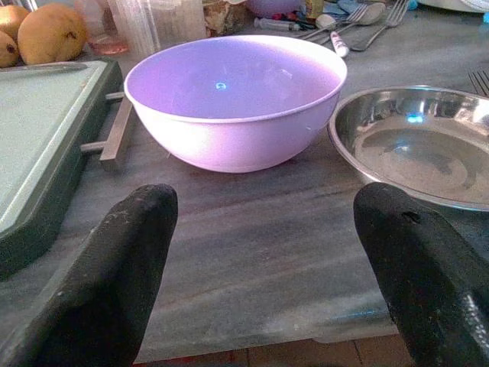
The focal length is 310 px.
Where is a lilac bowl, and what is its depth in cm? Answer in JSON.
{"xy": [234, 103], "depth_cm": 24.3}
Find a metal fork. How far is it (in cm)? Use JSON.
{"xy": [477, 79], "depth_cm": 30.5}
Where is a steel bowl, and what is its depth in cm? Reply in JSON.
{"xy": [418, 139], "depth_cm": 22.1}
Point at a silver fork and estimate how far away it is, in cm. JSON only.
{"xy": [393, 19], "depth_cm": 47.4}
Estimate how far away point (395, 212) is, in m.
0.078
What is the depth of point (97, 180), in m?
0.213
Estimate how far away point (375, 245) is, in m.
0.086
